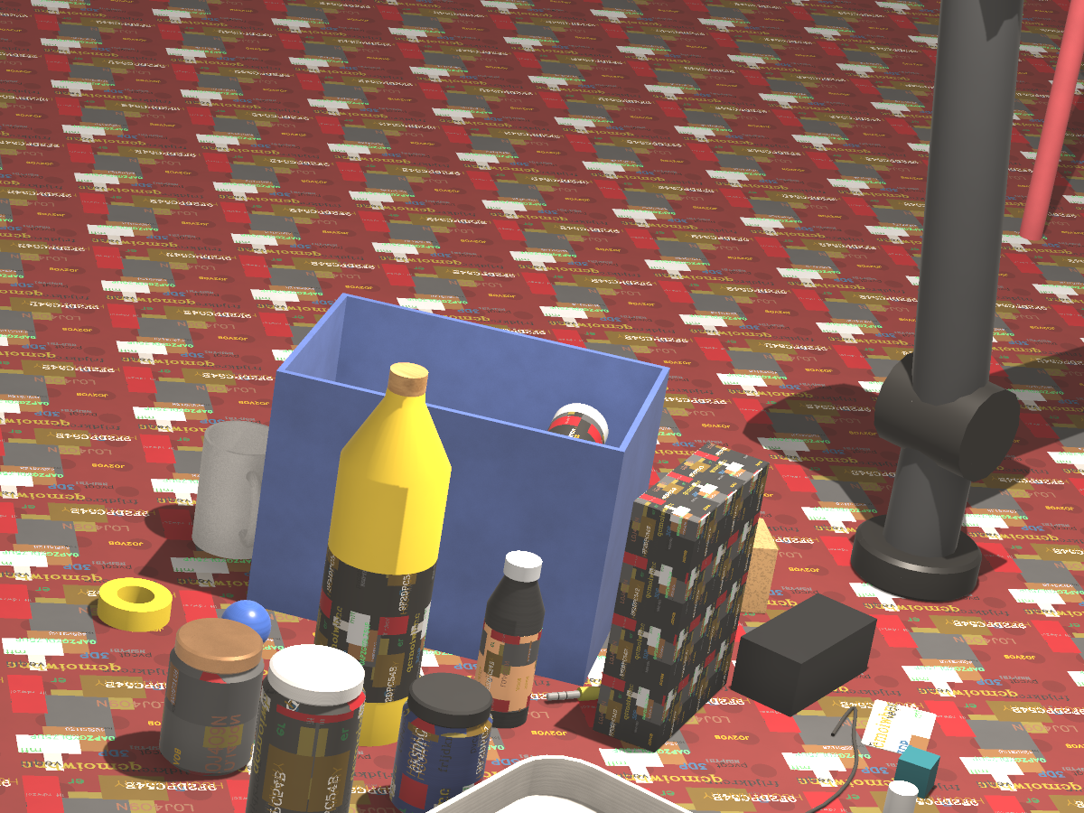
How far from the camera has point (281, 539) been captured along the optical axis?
2841 millimetres

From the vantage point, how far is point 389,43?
14.382 ft

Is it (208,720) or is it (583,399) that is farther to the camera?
(583,399)

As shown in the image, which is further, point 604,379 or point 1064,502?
point 1064,502

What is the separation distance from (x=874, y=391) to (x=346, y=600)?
104.6cm

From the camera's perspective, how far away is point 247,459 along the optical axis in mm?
2908

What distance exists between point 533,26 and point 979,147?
5.707ft

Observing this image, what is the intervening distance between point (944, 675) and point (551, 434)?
1.489 ft

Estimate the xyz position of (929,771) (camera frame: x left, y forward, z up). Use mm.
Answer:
(-317, 2728, -298)

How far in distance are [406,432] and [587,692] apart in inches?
13.19

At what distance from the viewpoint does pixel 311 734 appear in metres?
2.45

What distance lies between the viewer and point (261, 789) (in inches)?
97.91

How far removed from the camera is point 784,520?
10.489 ft

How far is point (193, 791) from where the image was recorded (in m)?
2.57

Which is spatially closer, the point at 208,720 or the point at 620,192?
the point at 208,720

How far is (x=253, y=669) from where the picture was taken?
2.58m

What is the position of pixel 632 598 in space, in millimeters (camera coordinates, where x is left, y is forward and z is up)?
(-73, 2704, -155)
